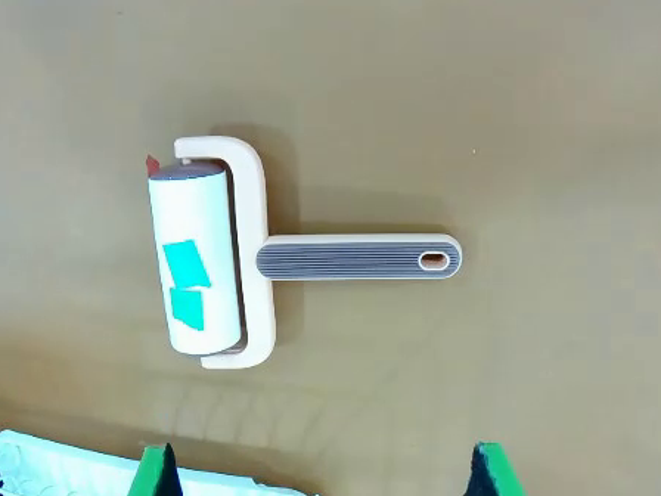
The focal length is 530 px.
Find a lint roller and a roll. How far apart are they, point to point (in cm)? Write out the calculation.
Lint roller: at (222, 318), depth ≈ 29.6 cm
Roll: at (189, 194), depth ≈ 26.3 cm
Offset in the image plane ≈ 6.5 cm
Depth offset = 29.6 − 26.3 = 3.3 cm
Distance = √(offset in the image plane² + depth offset²) = √(6.5² + 3.3²) = 7.3 cm
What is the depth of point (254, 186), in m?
0.281
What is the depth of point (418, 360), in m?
0.341
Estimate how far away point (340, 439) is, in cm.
37.5
